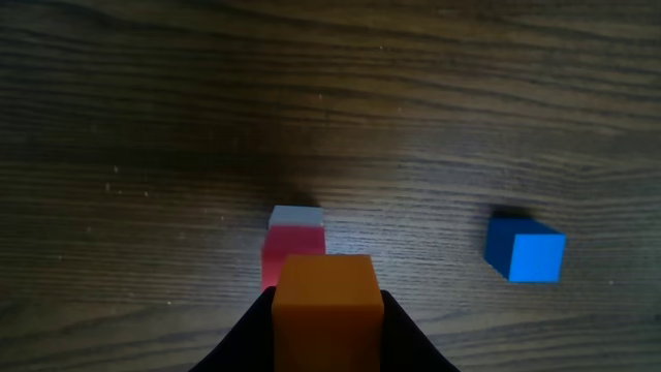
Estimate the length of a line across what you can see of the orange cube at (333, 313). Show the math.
Actual size ≈ 2.6 cm
Edge pixels: (272, 313), (383, 313)
Size in pixels = 383 − 272 = 111 px
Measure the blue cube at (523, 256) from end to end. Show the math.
Actual size ≈ 3.4 cm
Edge pixels: (520, 281), (529, 219)
Size in pixels = √((529 − 520)² + (281 − 219)²) = 63 px
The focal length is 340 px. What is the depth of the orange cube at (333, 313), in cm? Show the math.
Depth = focal length × actual size / size in pixels = 340 × 2.6 / 111 = 8.0 cm
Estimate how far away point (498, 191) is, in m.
0.19
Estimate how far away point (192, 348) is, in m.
0.20
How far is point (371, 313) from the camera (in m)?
0.08
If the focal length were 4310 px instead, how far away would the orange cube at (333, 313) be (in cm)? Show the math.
Depth = focal length × actual size / size in pixels = 4310 × 2.6 / 111 = 101.0 cm
